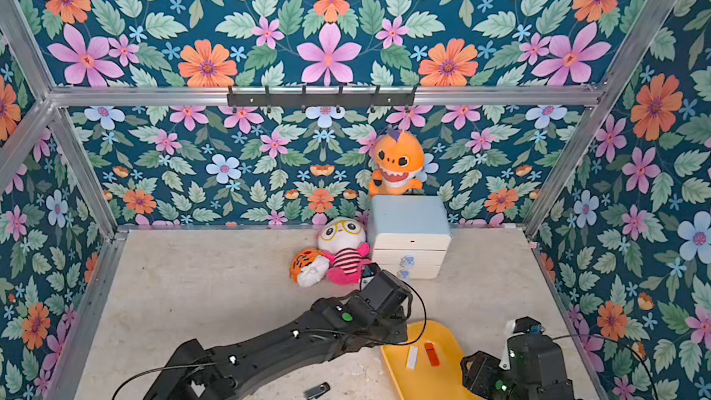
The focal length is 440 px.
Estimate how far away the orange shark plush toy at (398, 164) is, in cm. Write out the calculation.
Endpoints: (374, 164), (421, 164)
Real size ≈ 10.6 cm
Size in pixels = 421 − 374 = 47 px
Depth = focal length × real size / size in pixels = 440 × 10.6 / 47 = 99.2 cm
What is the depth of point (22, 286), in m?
0.909
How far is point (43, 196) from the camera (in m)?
0.978
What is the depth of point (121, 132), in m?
1.036
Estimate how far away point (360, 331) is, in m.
0.634
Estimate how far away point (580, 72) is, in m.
0.924
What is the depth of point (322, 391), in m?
0.922
